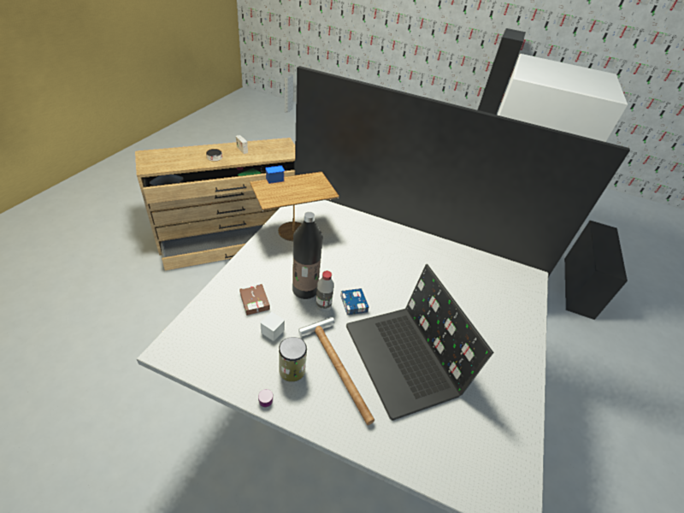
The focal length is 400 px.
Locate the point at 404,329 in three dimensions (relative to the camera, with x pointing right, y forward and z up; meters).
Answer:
(0.195, 1.236, -0.226)

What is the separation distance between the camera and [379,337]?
1206 mm

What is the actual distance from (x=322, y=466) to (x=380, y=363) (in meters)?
0.748

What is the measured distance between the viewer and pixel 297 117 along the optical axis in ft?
5.022

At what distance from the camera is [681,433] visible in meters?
1.884

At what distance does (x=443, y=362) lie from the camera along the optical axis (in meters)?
1.144

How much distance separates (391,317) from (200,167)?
142.4 cm

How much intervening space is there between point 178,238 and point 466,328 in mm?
1987

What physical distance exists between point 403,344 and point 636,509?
1332 millimetres

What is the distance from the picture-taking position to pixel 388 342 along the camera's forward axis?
119.4 centimetres

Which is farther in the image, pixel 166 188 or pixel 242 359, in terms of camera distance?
pixel 166 188

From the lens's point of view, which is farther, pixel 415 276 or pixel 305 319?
pixel 415 276

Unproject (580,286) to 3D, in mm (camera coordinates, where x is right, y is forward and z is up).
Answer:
(1369, 2286, -174)

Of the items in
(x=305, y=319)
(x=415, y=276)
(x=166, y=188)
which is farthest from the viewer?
(x=166, y=188)

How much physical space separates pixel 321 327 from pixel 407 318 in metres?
0.277

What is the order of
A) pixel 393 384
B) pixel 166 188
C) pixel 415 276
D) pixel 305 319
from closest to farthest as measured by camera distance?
pixel 393 384 < pixel 305 319 < pixel 415 276 < pixel 166 188

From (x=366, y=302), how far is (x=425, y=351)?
9.40 inches

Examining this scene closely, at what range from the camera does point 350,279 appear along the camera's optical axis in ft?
4.562

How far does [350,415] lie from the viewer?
1.031 metres

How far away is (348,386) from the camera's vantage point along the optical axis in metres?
1.065

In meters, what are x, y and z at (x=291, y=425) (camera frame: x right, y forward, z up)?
(-0.127, 0.996, -0.422)

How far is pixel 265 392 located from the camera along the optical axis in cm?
102.5

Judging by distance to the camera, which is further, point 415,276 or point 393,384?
point 415,276
